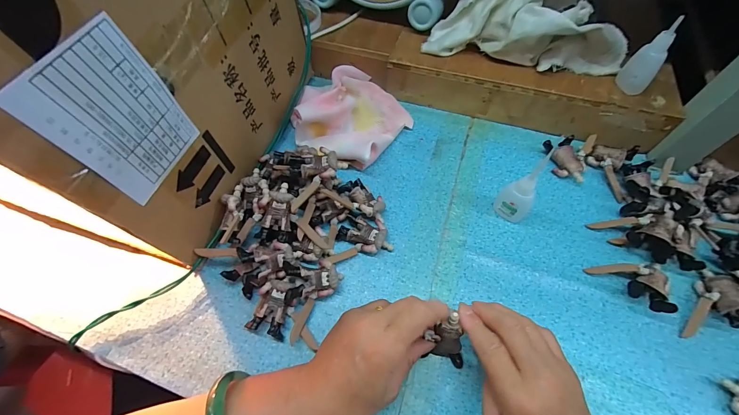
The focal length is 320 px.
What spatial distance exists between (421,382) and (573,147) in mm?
331

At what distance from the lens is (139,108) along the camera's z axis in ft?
0.741

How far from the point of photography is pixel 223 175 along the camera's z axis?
0.333m

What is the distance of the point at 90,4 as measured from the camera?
0.184m

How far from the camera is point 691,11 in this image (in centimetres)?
45.5

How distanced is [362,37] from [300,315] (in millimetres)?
369

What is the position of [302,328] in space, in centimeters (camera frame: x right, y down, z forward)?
(-6.3, 11.4, 30.0)

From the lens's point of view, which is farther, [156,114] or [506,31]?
[506,31]

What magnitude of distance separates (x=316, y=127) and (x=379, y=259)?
191 mm

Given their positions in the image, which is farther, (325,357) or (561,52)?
(561,52)

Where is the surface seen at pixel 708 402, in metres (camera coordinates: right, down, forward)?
(0.292, 0.168, 0.273)

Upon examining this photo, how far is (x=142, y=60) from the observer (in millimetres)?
219

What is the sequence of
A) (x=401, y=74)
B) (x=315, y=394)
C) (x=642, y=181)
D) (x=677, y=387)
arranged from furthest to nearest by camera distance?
(x=401, y=74) > (x=642, y=181) > (x=677, y=387) > (x=315, y=394)

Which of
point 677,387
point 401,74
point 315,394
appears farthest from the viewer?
point 401,74

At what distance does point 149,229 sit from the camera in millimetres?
267

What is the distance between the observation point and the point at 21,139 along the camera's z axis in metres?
0.172

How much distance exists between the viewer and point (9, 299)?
516 millimetres

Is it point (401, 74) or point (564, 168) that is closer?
point (564, 168)

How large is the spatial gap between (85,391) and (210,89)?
2.045 ft

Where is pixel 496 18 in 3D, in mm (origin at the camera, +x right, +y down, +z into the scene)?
(154, -230, 385)

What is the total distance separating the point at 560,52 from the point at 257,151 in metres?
0.384

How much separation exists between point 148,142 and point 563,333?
395 mm

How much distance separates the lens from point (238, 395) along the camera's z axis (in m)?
0.243
